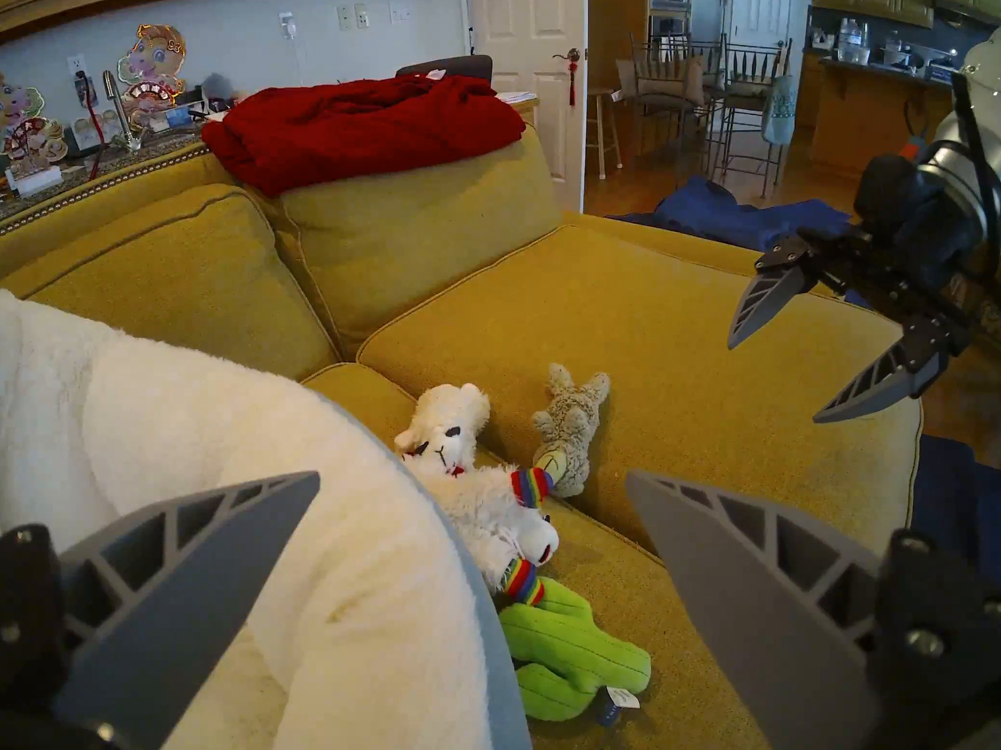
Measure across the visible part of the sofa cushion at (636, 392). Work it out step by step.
Real size ≈ 68.8 cm
Opposite edges: (391, 321), (912, 473)
Size in pixels = √((912 − 391)² + (473 − 321)²) = 543 px
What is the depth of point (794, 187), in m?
3.112
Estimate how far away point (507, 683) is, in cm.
16.8
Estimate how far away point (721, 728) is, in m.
0.267
